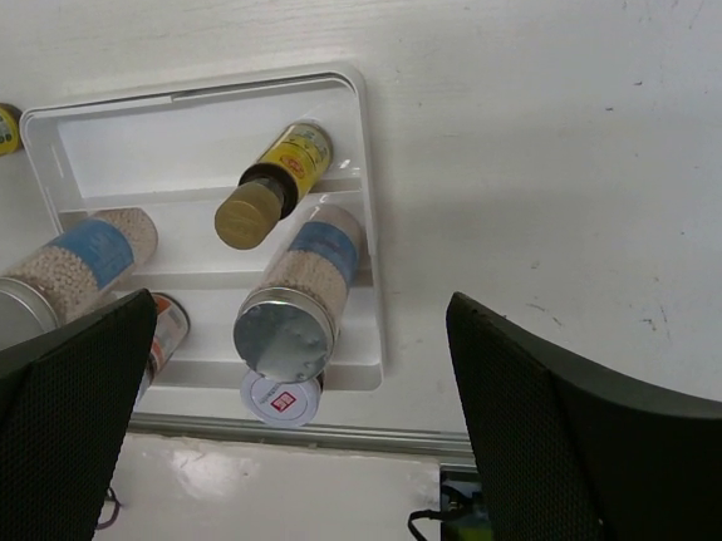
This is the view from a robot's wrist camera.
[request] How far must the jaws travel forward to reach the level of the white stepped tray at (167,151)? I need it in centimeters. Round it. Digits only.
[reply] 24
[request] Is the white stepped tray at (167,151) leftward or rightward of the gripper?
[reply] left
